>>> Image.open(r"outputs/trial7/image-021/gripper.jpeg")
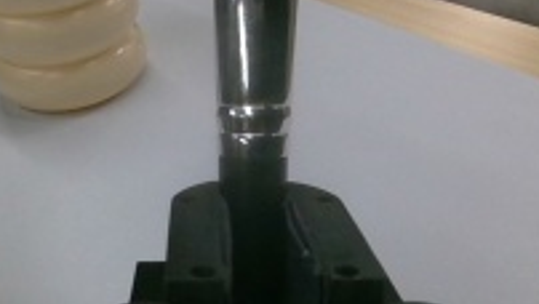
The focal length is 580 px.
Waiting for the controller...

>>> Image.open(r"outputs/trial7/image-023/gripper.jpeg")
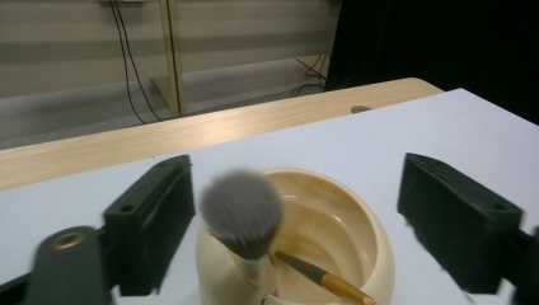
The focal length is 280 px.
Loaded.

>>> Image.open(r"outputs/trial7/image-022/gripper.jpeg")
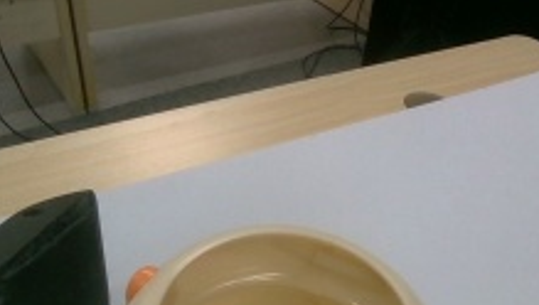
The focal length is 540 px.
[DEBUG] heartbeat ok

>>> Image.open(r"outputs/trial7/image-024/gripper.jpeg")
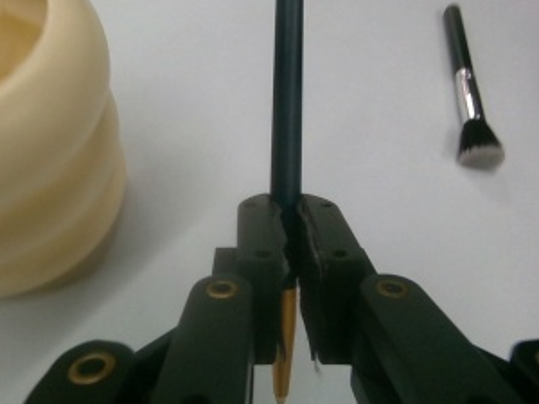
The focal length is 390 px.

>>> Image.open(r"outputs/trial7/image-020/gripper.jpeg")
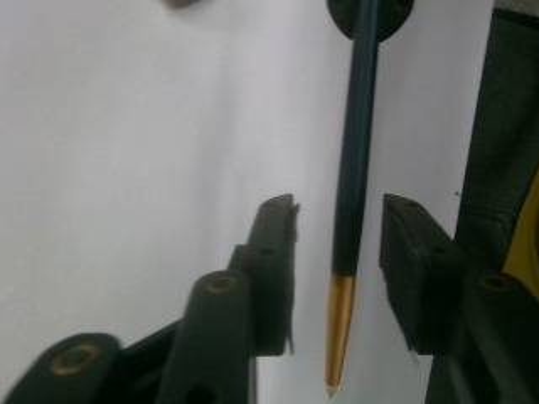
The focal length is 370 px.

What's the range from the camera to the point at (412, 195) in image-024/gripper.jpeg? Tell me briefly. 0.229 meters from the camera.
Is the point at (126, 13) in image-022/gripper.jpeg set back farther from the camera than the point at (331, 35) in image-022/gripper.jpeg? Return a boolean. False
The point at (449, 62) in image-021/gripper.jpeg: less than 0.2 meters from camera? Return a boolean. False
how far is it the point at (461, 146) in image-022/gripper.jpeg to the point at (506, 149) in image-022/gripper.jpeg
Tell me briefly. That's roughly 0.037 meters.
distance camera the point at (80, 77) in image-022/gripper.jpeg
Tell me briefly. 1.494 meters from the camera.
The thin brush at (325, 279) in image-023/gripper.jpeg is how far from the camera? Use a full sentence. The thin brush at (325, 279) in image-023/gripper.jpeg sits about 0.123 meters away.
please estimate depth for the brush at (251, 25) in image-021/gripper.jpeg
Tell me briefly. The brush at (251, 25) in image-021/gripper.jpeg sits about 0.083 meters away.
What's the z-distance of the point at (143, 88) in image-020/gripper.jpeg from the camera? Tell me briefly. About 0.180 meters from the camera.
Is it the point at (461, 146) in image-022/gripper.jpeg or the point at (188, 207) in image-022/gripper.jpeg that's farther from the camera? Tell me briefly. The point at (461, 146) in image-022/gripper.jpeg is further away.
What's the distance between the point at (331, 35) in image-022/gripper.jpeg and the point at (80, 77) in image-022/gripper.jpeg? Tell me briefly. Somewhere around 1.020 meters.
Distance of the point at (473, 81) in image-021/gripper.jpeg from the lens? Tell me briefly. Approximately 0.366 meters.
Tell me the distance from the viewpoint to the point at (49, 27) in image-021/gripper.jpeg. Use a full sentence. The camera is 0.315 meters from the point at (49, 27) in image-021/gripper.jpeg.
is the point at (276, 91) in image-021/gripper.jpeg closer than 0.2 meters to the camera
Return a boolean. True
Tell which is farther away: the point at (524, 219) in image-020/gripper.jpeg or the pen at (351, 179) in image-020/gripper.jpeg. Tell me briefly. the point at (524, 219) in image-020/gripper.jpeg
